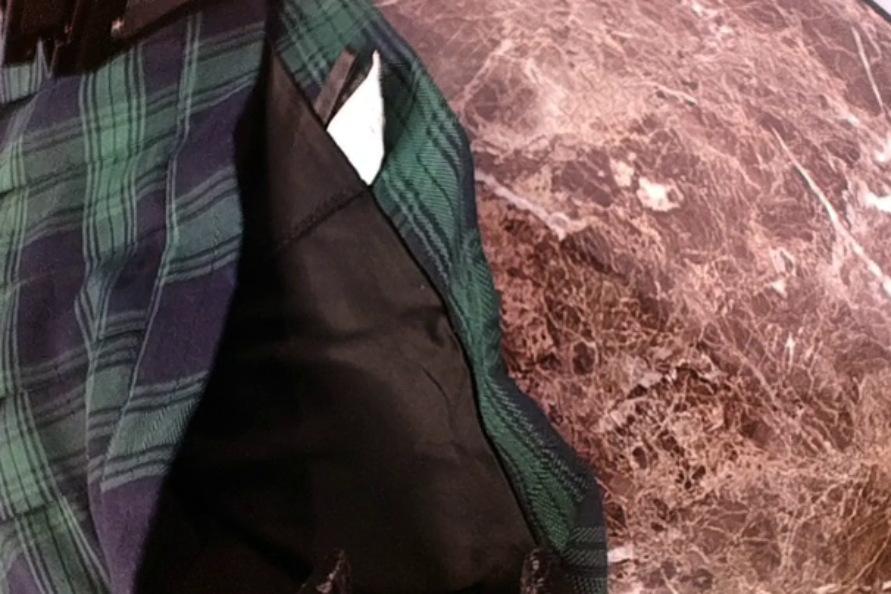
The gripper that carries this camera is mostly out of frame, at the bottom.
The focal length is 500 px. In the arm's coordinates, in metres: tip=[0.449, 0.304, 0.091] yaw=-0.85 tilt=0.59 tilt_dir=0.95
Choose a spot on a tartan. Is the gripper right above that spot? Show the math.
Tartan: pixel (111, 225)
Spot straight below the gripper: (465, 504)
Gap right in the image ≈ -0.153 m
Gap up in the image ≈ 0.103 m
Image right, in the arm's axes = (cos(yaw), sin(yaw)) = (cos(-0.85), sin(-0.85)) = (0.660, -0.751)
Image up, in the arm's axes = (-sin(yaw), cos(yaw)) = (0.751, 0.660)
Move = gap right * image right + gap up * image up = -0.153 * (0.660, -0.751) + 0.103 * (0.751, 0.660) = (-0.024, 0.183) m
Goal = tip + move = (0.449, 0.304) + (-0.024, 0.183) = (0.425, 0.487) m
Distance to move = sqrt((-0.024)^2 + 0.183^2) = 0.185 m
Lined up (within 0.02 m)? 0.185 >= 0.02, so no
